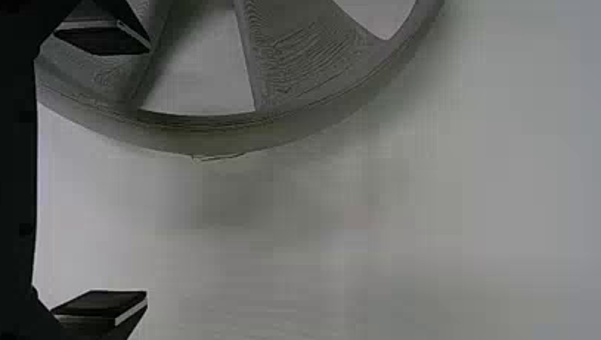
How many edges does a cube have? Twelve edges
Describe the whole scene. Part of a gray spoked wheel with fine lines on its spokes shows at the top of the photo. Two dark gripper jaws stick out from the left side, spread apart. The rest of the view is a plain, pale gray background.
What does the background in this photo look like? It is a plain, pale gray surface with soft shadows on it.
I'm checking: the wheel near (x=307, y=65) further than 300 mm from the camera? nope
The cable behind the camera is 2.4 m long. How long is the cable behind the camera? The cable is 2.4 m long.
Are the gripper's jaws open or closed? The jaws are open, with a wide gap between them.
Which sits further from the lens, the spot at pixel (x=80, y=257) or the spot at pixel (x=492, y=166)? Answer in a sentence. Depth comparison of the spot at pixel (x=492, y=166) and the spot at pixel (x=80, y=257): the farther is the spot at pixel (x=492, y=166).
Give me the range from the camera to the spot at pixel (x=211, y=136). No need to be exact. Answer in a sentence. The estimated depth of the spot at pixel (x=211, y=136) from the camera is 153 mm.
